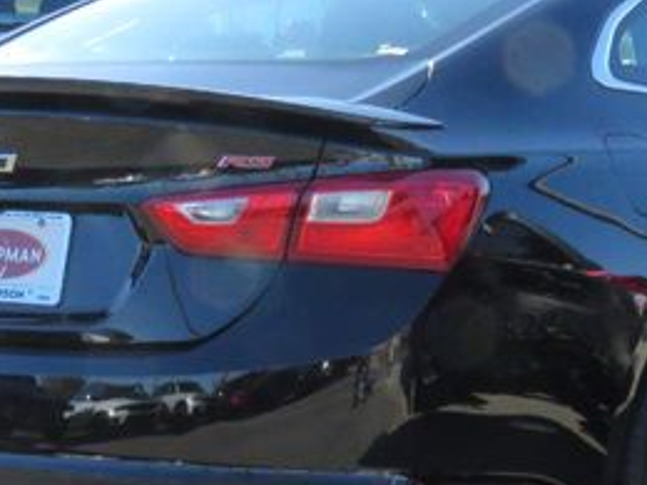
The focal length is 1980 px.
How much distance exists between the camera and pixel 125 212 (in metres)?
3.77

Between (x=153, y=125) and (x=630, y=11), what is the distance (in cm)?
127

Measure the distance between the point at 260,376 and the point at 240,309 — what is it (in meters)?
0.13

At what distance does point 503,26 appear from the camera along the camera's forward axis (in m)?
4.22

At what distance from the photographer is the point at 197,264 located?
3713 mm

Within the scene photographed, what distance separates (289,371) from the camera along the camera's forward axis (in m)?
3.65

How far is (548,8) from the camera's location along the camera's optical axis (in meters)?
4.32

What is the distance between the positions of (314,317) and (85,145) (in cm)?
59

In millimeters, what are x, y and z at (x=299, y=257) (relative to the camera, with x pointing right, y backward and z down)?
(-44, -3670, 28)

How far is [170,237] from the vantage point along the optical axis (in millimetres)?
3728

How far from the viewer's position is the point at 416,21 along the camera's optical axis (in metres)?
4.39

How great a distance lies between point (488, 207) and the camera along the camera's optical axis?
149 inches

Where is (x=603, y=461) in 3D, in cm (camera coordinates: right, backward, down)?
(57, -399, 45)

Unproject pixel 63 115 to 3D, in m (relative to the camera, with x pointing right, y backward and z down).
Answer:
(-0.50, -3.88, -0.25)

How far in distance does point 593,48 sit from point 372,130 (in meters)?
0.82

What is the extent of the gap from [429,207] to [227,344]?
1.49 ft

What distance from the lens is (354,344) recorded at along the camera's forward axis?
3.64 m

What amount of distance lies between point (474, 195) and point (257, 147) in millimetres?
422

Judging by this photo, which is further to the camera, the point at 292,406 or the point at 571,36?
the point at 571,36
